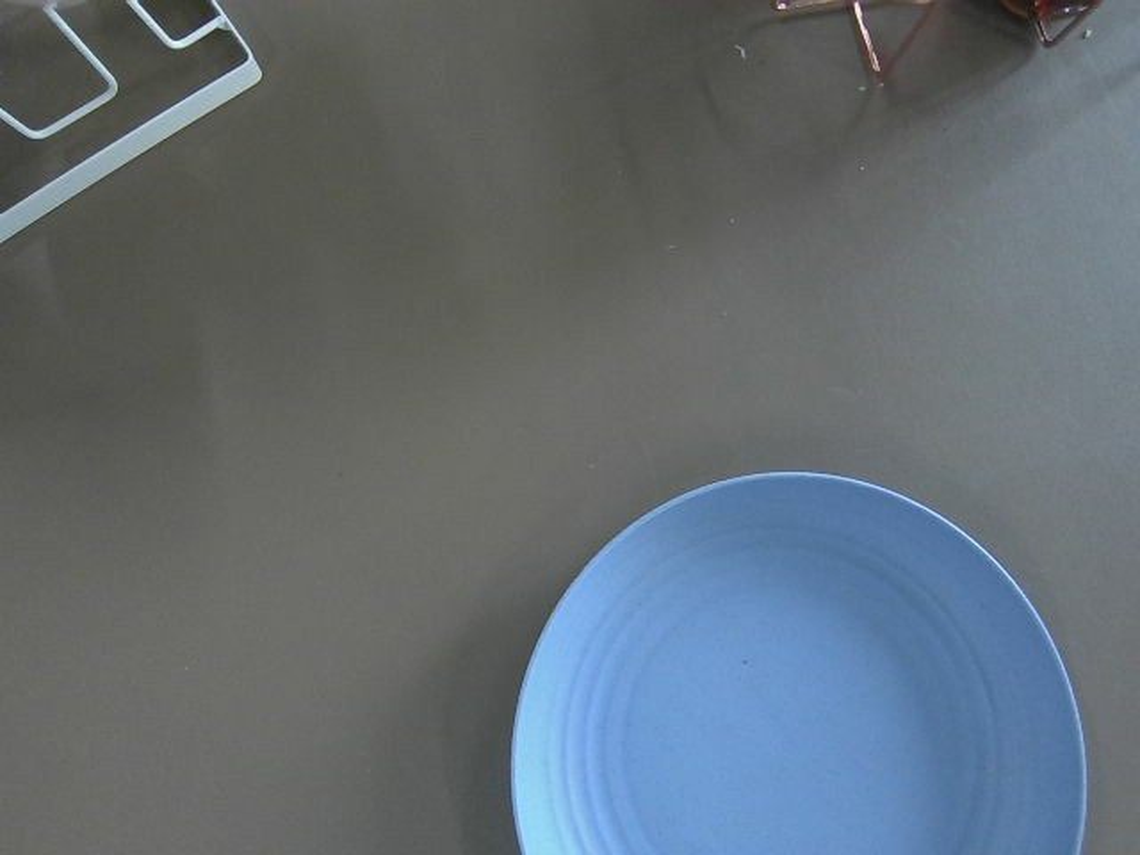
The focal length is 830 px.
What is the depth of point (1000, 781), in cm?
33.6
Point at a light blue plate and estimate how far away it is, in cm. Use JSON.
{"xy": [789, 667], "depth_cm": 34.7}
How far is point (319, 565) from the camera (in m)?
0.35
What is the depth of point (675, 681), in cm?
34.3
